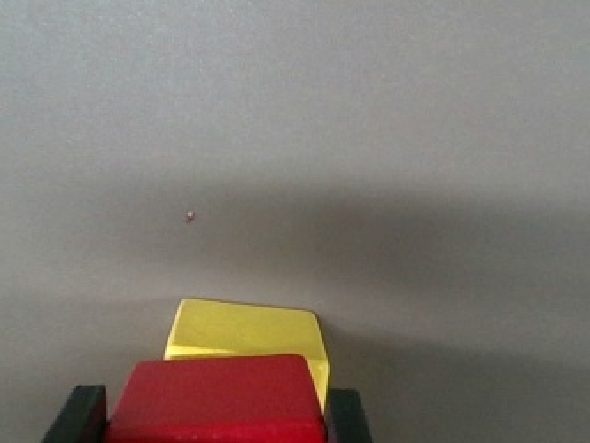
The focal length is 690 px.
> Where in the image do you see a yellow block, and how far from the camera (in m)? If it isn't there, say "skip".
<248, 330>, 0.229 m
